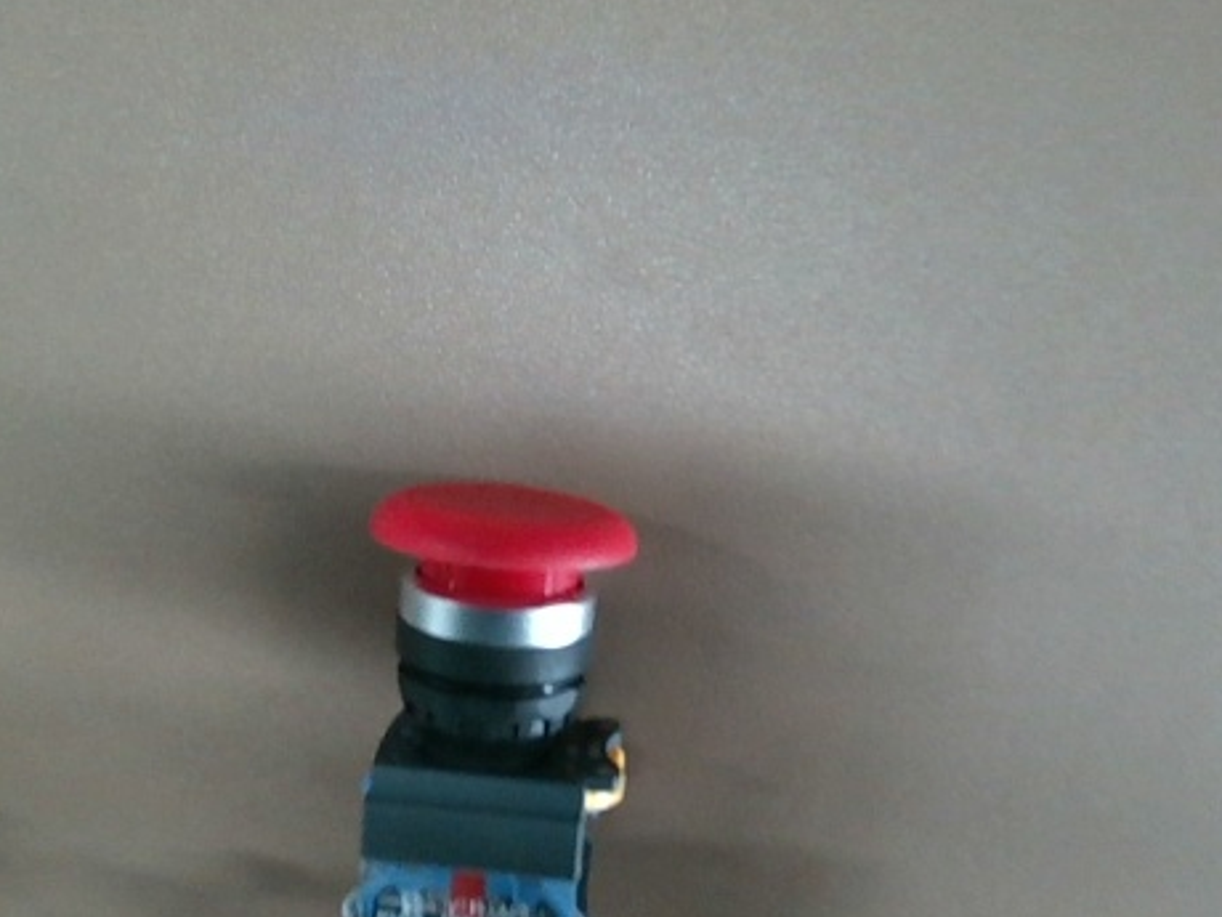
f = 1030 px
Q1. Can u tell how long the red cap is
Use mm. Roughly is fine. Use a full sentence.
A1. A ruler laid along the red cap would read about 38 millimetres.

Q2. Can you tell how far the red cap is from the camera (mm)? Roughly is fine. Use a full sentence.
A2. The distance from the camera to the red cap is 142 millimetres.

